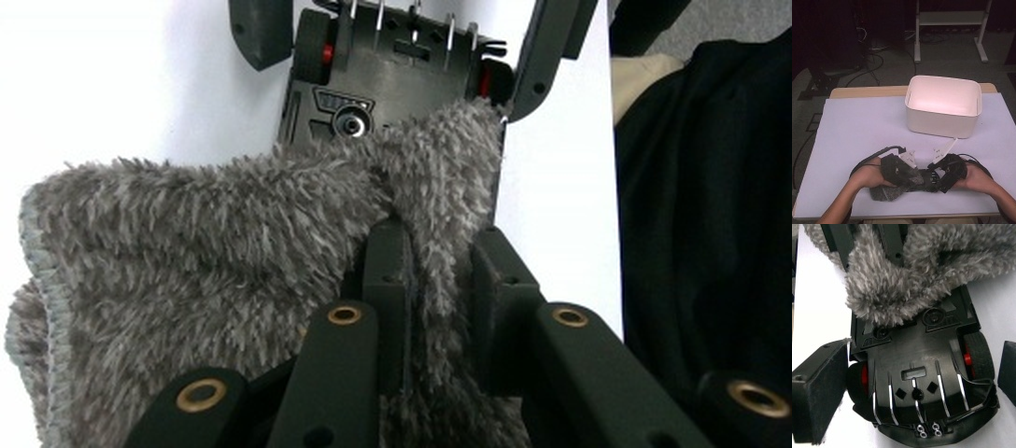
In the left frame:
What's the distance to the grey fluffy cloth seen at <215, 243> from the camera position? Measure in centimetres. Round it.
~8 centimetres.
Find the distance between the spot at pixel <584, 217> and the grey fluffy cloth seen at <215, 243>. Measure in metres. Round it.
~0.14 metres.
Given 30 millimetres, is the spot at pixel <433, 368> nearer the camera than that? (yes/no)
No.
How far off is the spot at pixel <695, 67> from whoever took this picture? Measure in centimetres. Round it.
~30 centimetres.
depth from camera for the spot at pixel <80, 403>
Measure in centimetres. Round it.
~8 centimetres.
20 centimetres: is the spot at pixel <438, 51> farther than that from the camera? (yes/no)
No.
